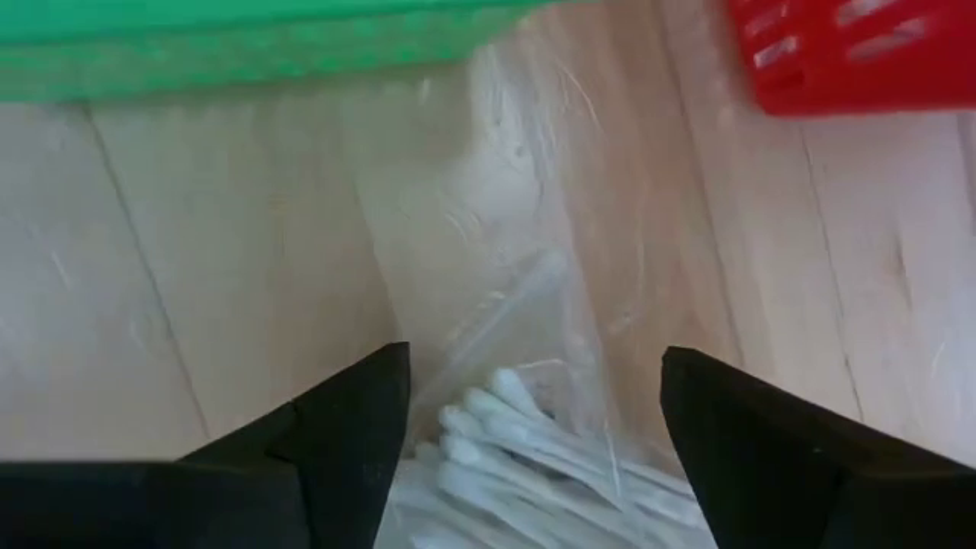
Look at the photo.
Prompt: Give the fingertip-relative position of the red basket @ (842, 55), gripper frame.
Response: 5.7cm right, 6.2cm up and 0.7cm forward.

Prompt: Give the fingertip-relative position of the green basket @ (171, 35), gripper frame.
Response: 4.6cm left, 6.2cm up and 3.6cm back.

